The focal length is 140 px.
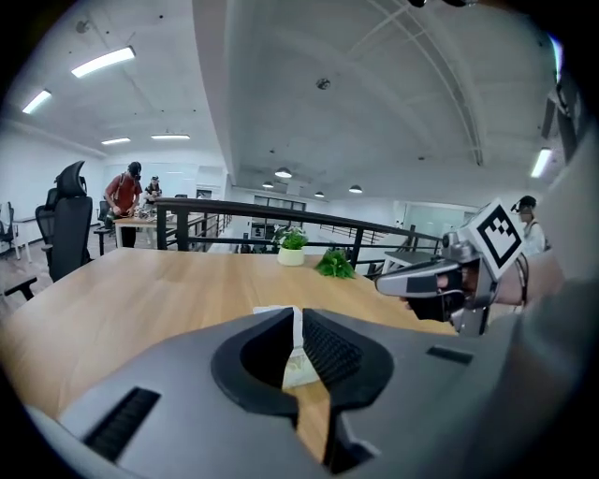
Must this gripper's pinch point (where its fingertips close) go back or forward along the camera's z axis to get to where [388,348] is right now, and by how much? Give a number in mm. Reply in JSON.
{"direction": "back", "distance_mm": 64}

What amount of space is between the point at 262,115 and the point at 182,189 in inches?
132.47

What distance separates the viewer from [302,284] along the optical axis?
486 mm

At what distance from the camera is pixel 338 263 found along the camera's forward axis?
60.1cm

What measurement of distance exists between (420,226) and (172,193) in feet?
28.863

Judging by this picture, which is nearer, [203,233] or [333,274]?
[333,274]

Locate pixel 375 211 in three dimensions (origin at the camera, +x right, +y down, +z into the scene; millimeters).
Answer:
(3419, -1204, 5686)

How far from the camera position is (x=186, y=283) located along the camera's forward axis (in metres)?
0.363

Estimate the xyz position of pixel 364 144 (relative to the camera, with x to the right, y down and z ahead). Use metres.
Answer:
(2.038, -2.905, 3.610)

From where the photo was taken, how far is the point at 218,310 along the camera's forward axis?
292 mm

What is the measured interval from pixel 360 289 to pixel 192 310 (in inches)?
21.19

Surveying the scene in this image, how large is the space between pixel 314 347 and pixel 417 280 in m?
0.139

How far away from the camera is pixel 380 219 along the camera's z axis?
5.539 m

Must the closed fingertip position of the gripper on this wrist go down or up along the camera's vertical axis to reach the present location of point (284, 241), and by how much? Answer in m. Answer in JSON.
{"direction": "up", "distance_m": 0.042}

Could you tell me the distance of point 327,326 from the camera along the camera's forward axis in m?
0.077

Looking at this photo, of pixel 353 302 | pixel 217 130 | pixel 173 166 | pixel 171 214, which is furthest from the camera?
pixel 173 166

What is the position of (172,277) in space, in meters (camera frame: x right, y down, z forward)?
(-0.414, 0.127, 0.369)

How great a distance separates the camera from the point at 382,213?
5.488m

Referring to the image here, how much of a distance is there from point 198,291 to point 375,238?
6389mm

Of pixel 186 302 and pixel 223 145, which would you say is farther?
pixel 223 145

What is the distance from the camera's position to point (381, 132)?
288.0cm

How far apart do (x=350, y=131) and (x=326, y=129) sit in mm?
667

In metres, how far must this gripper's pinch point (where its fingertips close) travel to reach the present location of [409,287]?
0.128

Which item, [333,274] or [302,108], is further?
[302,108]

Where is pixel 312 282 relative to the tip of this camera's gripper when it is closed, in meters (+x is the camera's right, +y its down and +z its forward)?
(0.046, 0.108, 0.407)

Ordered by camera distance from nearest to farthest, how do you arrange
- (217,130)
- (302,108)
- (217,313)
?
(217,313)
(217,130)
(302,108)

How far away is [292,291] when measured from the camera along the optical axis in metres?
0.434
